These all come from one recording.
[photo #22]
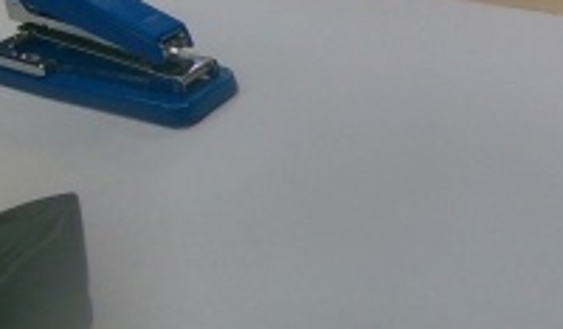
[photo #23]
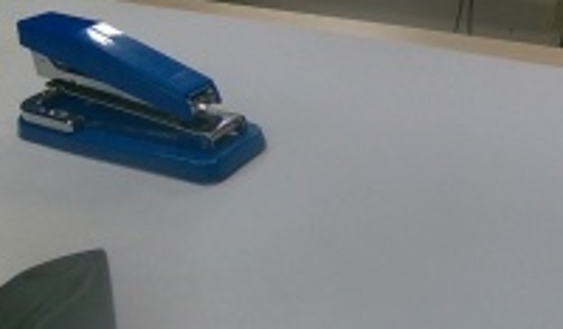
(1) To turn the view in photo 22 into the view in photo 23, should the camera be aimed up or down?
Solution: up
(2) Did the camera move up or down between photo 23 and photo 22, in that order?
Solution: down
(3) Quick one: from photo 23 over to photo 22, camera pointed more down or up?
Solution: down
